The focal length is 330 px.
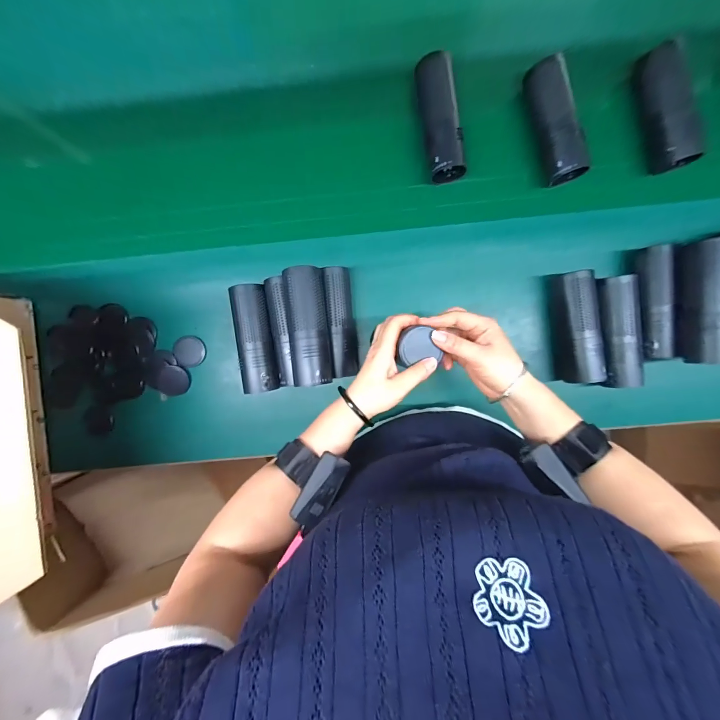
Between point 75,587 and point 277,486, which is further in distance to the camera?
point 75,587

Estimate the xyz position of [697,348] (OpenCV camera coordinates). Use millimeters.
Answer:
(469, -15, 463)

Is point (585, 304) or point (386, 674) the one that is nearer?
point (386, 674)

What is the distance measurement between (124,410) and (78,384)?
0.081 meters

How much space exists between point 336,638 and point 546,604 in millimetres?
104

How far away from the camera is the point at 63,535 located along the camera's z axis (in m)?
1.092

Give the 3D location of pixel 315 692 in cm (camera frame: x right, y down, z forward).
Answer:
(-1.9, 14.3, 14.3)

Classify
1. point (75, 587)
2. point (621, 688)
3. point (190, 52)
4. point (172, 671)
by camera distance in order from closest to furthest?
point (621, 688) < point (172, 671) < point (190, 52) < point (75, 587)

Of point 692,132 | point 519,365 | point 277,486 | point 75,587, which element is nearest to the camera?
point 277,486

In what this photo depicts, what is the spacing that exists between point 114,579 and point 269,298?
51.45 inches

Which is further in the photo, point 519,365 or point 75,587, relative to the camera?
point 75,587

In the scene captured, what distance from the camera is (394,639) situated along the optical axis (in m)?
0.155

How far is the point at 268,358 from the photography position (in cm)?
51.2

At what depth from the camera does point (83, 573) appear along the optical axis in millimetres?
1122

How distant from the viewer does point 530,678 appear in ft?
0.476

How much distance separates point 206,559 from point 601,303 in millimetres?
609

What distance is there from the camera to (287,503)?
32.7 cm

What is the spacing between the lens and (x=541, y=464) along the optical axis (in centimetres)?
32.1

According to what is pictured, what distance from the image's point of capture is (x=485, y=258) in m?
0.576

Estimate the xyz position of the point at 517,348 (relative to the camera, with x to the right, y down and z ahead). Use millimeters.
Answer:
(257, -19, 542)

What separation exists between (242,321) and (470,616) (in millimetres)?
452

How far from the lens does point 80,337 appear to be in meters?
0.540

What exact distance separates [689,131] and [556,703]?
27.42 inches
